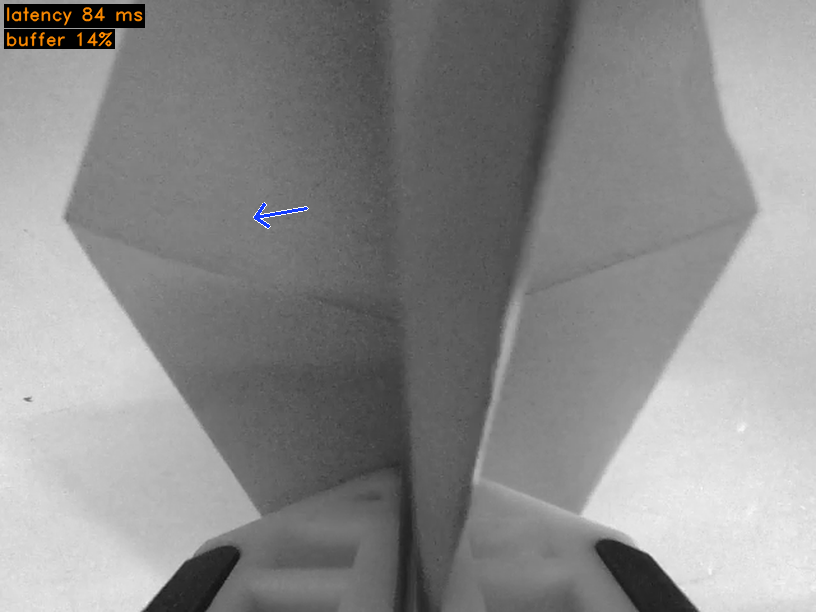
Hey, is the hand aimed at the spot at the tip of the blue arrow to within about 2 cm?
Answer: nope
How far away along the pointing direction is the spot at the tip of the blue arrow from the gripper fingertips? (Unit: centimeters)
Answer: approximately 1.0 cm
